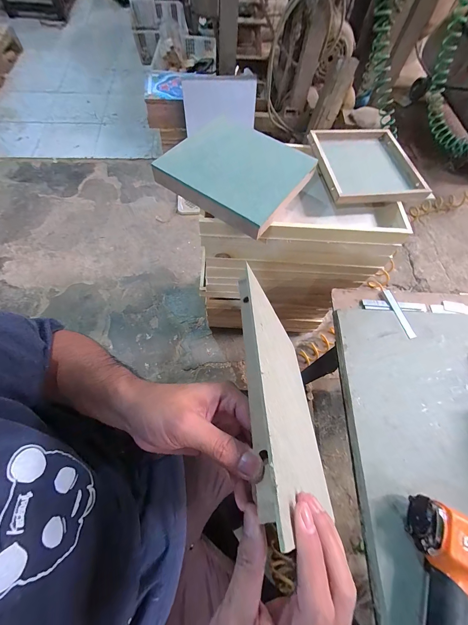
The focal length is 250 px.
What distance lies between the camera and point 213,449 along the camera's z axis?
0.165 m

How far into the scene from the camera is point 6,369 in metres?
0.233

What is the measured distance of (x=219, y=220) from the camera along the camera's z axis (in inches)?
17.15

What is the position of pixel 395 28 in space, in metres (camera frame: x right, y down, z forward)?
(0.732, -1.284, 1.116)

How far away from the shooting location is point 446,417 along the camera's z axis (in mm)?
404

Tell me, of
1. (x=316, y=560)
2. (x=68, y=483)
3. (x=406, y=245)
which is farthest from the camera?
(x=406, y=245)

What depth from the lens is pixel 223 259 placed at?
1.729ft

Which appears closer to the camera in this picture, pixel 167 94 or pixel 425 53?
pixel 167 94

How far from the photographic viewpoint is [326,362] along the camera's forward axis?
22.43 inches

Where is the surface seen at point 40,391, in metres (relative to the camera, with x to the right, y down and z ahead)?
(-0.211, 0.086, 0.268)

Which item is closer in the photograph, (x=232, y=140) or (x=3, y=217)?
(x=232, y=140)

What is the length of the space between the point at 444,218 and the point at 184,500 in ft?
5.309

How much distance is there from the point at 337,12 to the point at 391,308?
121.1 cm

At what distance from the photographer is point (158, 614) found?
0.317 meters

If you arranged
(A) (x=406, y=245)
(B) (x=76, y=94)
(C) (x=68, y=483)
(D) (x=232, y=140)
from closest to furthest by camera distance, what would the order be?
(C) (x=68, y=483) → (D) (x=232, y=140) → (A) (x=406, y=245) → (B) (x=76, y=94)

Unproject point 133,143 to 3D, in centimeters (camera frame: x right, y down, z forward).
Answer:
(-51.5, -86.2, 126.3)

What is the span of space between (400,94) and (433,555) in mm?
2500

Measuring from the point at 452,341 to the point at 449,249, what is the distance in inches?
39.51

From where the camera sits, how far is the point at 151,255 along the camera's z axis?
106.1cm

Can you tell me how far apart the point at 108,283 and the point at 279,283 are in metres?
0.728

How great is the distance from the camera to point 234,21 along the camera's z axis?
0.935 m

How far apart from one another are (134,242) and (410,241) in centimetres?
126.2

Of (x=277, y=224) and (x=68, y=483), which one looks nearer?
(x=68, y=483)
